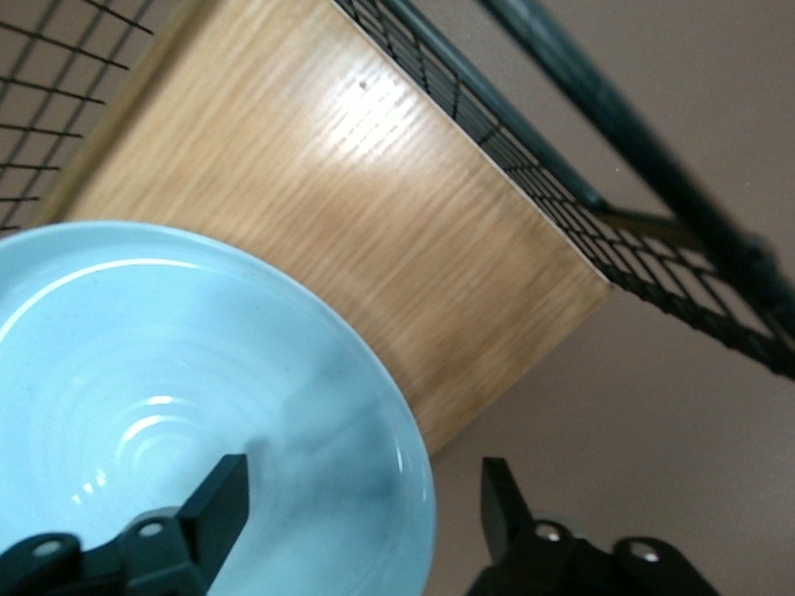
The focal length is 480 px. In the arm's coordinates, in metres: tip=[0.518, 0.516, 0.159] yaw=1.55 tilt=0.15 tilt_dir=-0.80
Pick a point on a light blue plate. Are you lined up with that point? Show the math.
Light blue plate: pixel (162, 353)
Where the gripper would land: (369, 474)
Offset right in the image ≈ -0.066 m
Offset up in the image ≈ 0.045 m
Image right, in the arm's axes = (cos(yaw), sin(yaw)) = (cos(1.55), sin(1.55)) = (0.021, 1.000)
Image up, in the arm's axes = (-sin(yaw), cos(yaw)) = (-1.000, 0.021)
Move = offset right · image right + offset up · image up = -0.066 · (0.021, 1.000) + 0.045 · (-1.000, 0.021) = (-0.046, -0.065) m
Goal = tip + move = (0.518, 0.516) + (-0.046, -0.065) = (0.472, 0.451) m
Distance to move = √((-0.046)² + (-0.065)²) = 0.080 m
Lined up (within 0.02 m)? 0.080 ≥ 0.02, so no
